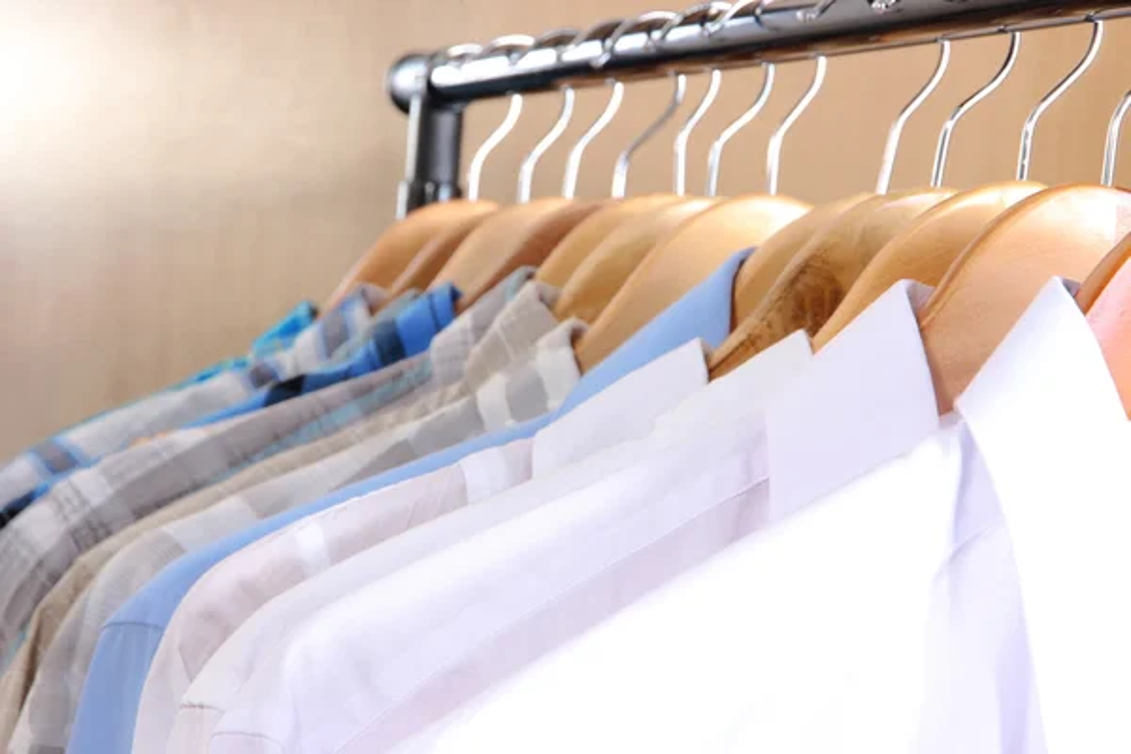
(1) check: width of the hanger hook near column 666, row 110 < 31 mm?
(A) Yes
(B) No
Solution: B
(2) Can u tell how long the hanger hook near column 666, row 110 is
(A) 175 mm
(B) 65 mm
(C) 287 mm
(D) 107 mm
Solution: D
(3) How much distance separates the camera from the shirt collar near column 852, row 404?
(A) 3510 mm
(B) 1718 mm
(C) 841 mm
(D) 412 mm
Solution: C
